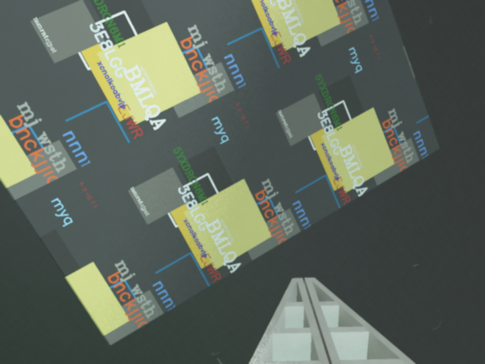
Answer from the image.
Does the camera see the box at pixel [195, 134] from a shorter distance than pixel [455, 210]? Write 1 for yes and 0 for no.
1
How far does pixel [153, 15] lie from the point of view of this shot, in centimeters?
16.9
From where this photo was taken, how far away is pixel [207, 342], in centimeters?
26.7
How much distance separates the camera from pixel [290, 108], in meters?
0.192
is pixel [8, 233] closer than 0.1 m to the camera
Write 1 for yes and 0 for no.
0
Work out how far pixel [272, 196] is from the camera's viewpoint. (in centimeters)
19.5
